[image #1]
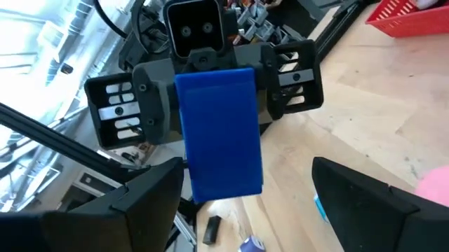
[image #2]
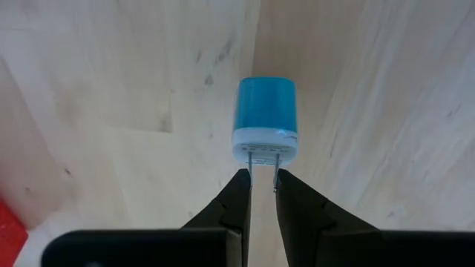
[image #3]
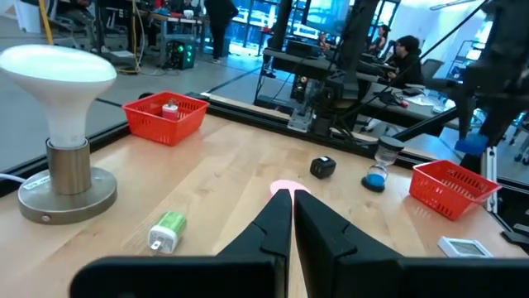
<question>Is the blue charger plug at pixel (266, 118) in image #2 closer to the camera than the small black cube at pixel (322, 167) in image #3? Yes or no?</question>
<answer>Yes.</answer>
